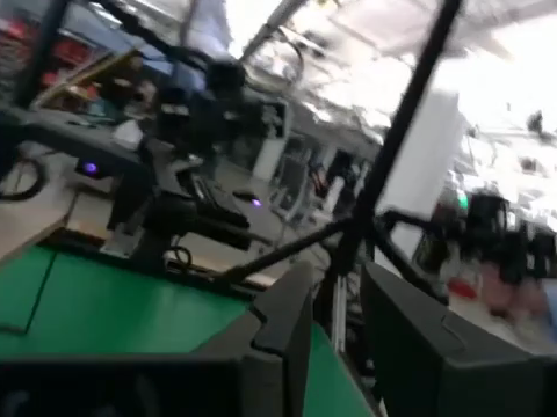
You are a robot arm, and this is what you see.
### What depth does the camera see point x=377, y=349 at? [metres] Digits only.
0.085

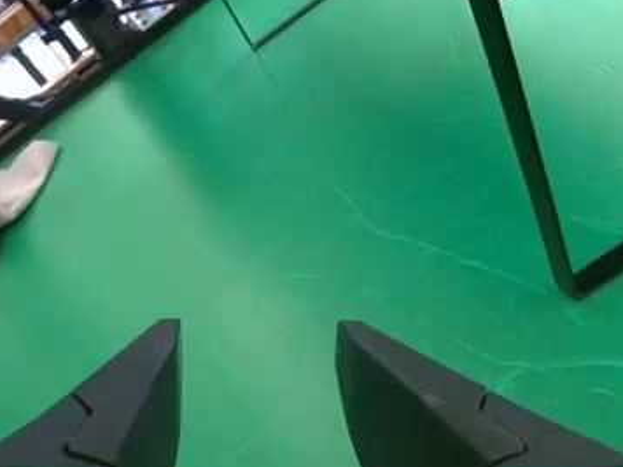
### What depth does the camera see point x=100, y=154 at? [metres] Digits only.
0.554

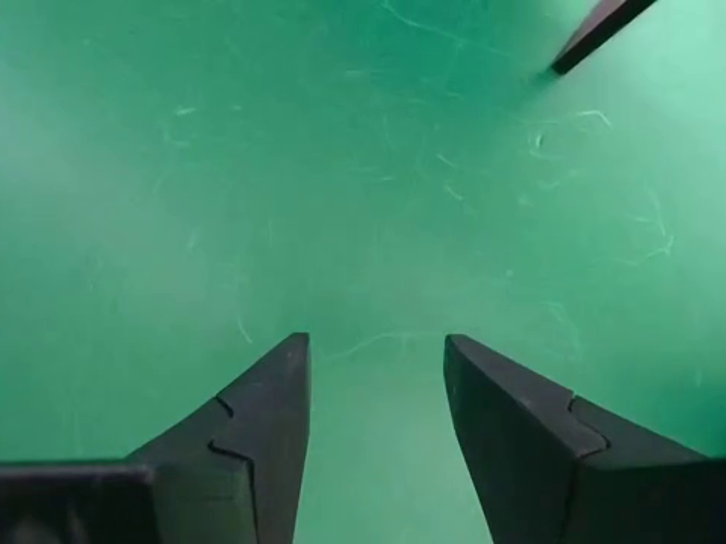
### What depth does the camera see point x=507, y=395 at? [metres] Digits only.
0.079

